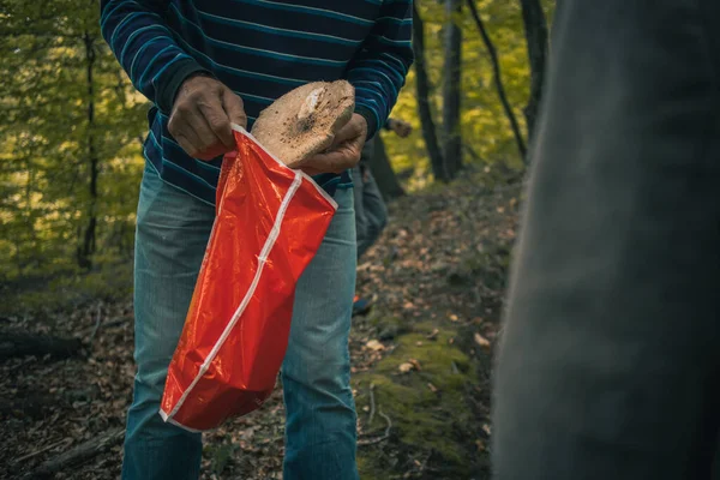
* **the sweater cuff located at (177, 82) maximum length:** 0.1m
